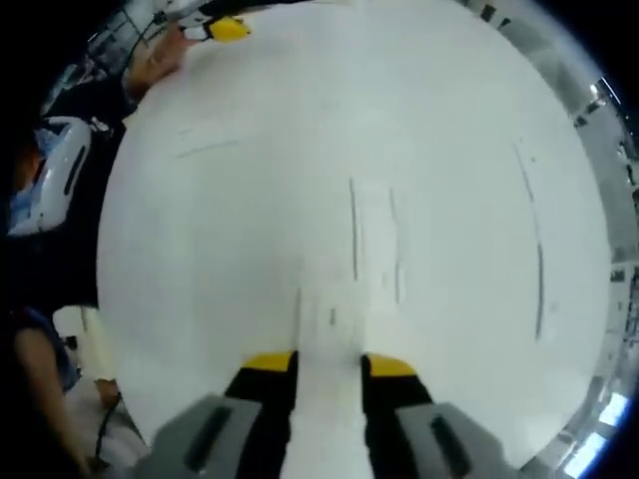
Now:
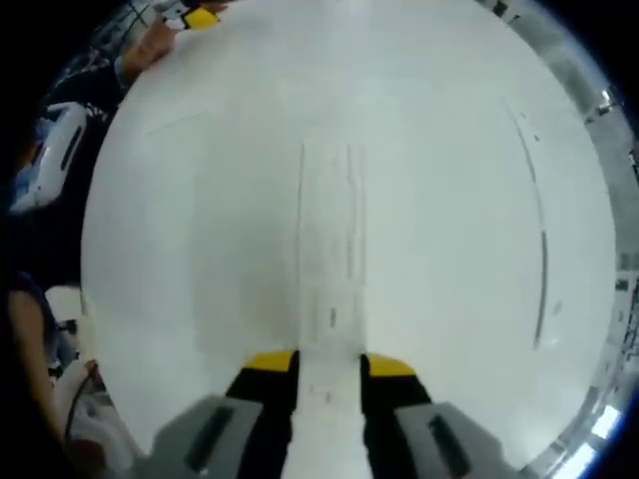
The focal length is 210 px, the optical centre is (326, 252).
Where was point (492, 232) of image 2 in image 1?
[501, 249]
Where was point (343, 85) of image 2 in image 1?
[377, 120]
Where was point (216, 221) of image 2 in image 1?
[271, 251]
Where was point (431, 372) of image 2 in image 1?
[458, 368]
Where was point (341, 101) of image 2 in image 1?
[378, 137]
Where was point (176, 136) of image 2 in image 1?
[209, 160]
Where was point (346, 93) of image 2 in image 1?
[381, 129]
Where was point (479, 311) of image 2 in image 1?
[492, 315]
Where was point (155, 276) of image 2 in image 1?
[200, 305]
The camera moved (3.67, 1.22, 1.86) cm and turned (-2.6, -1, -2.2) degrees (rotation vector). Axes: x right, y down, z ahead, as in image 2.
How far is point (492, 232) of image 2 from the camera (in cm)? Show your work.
Same point in image 1: (501, 249)
Lens distortion: too large to triangulate
Estimated depth ≈ 11.6 cm
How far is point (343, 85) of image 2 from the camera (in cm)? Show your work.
Same point in image 1: (377, 120)
Lens distortion: too large to triangulate
Estimated depth ≈ 12.3 cm
